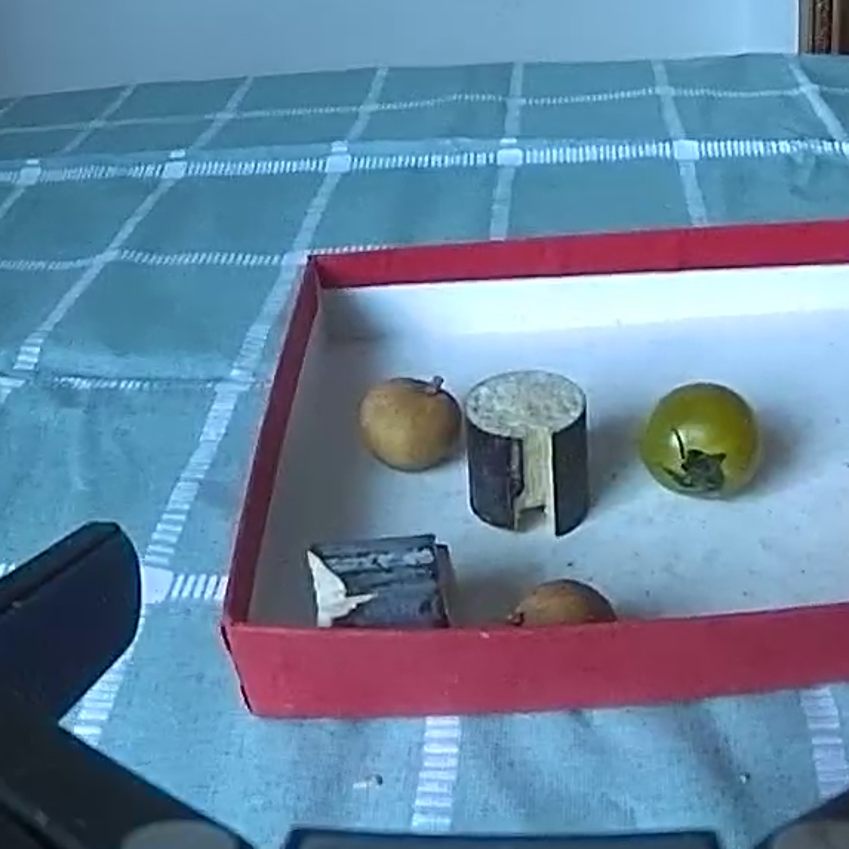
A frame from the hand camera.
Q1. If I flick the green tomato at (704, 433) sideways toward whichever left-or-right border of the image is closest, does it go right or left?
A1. right

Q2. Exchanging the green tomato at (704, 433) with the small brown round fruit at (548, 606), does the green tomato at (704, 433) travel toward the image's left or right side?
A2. left

